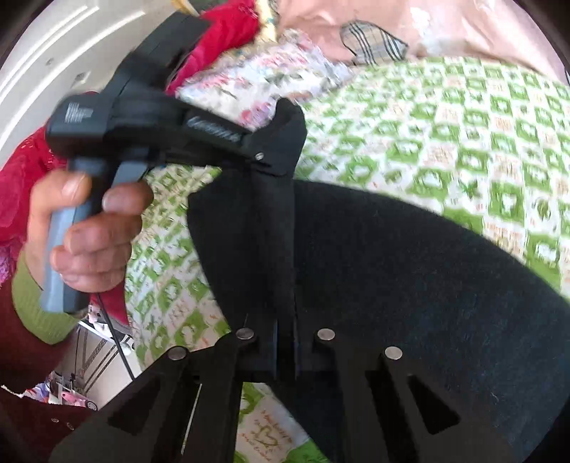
Tell me if point (247, 97) is beyond 7 inches from the camera. (Y/N)
Y
checking depth order, point (378, 343) or point (449, 167) nearer the camera? Answer in a sentence.
Point (378, 343) is in front.
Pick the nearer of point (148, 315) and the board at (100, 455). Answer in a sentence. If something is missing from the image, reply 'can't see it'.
can't see it
Where in the image do you see the pants, and how far from the camera (in inches)? If something is missing from the image, reply 'can't see it'.
(410, 285), 4.3 inches
